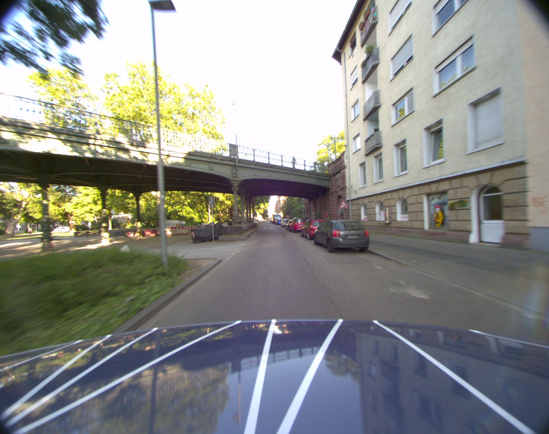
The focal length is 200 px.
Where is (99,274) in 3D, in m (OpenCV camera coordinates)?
(-4.09, 1.34, 4.60)

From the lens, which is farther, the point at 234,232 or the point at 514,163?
the point at 234,232

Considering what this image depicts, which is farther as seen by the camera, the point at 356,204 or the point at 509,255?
the point at 356,204

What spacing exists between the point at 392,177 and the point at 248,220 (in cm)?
1602

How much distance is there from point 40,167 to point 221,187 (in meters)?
13.3

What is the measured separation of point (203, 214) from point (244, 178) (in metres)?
25.5

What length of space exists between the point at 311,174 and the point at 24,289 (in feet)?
68.5

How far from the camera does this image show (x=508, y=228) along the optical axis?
271 inches

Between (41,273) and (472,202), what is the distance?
526 inches

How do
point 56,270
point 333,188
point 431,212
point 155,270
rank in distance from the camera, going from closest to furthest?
1. point 56,270
2. point 155,270
3. point 431,212
4. point 333,188

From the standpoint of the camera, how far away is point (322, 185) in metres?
22.8

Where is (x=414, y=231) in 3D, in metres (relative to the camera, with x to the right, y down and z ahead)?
(7.88, 0.83, 11.08)

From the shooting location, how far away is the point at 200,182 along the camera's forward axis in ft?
69.0

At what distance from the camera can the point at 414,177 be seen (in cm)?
1100

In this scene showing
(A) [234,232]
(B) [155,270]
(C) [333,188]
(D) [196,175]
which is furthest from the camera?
(C) [333,188]

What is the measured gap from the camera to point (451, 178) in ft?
28.7

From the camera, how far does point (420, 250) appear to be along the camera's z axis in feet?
27.9

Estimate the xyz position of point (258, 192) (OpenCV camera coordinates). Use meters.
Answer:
(-2.01, -3.13, 25.48)

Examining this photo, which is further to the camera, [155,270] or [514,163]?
[514,163]

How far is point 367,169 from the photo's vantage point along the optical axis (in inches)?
617

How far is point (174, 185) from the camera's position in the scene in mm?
19474

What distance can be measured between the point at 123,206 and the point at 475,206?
50070 mm
